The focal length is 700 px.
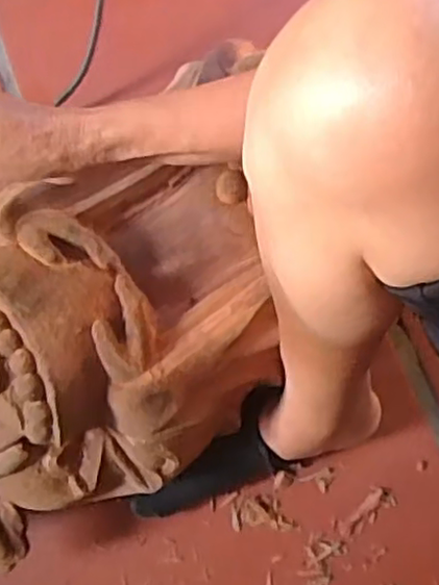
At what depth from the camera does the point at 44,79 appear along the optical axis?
73.0cm

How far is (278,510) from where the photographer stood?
0.612 meters

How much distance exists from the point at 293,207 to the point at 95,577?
0.438 meters

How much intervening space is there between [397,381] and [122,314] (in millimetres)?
284

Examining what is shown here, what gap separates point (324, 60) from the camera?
24.3 cm

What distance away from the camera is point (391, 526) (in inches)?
24.18

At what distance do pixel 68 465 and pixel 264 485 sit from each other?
182mm

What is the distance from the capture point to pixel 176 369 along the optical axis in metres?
0.487

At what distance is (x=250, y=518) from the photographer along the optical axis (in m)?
0.610

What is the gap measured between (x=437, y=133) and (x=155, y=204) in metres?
0.332

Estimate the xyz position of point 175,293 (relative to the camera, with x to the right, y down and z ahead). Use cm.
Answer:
(-3.3, 0.1, 53.2)

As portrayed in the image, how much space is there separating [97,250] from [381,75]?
0.310m

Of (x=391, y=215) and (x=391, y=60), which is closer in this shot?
(x=391, y=60)

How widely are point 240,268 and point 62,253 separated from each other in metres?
0.131

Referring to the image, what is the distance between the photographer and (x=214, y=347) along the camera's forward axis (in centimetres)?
49.7

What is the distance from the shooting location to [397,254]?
282 millimetres

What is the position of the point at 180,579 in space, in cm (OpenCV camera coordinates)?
(-3.3, 24.8, 59.7)

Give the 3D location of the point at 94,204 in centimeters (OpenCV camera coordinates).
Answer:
(-9.4, -6.6, 52.9)

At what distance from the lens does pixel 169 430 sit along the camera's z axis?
1.669 feet
